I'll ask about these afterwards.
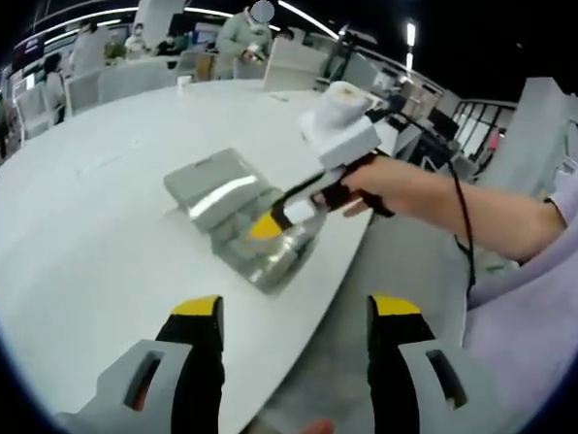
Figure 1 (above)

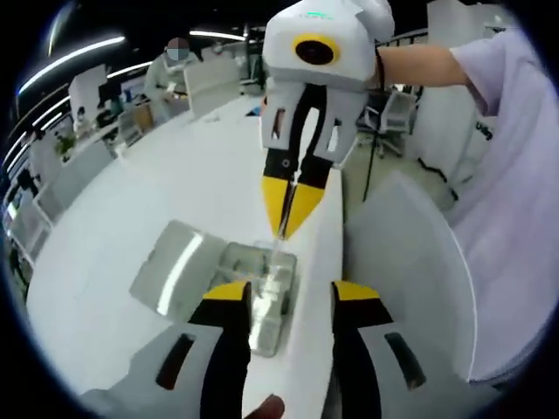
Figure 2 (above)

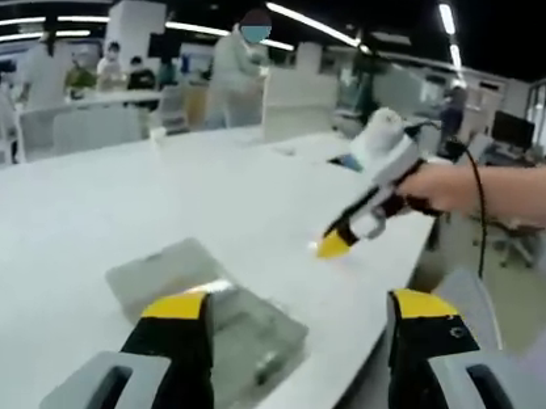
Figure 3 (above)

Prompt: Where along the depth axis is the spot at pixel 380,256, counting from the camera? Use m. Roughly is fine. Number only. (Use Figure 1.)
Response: 0.37

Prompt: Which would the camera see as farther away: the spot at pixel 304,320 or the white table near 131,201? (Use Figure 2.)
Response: white table near 131,201

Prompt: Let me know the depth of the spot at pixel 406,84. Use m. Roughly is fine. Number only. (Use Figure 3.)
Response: 4.50

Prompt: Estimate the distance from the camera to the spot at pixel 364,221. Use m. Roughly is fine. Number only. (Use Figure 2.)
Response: 0.33

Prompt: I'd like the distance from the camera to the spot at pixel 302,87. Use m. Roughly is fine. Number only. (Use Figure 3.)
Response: 1.39

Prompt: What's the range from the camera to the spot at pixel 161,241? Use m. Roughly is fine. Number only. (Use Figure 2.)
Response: 0.26

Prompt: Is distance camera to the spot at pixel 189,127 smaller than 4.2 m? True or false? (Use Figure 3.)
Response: true

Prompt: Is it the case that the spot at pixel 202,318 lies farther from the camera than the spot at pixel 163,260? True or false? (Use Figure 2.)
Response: false

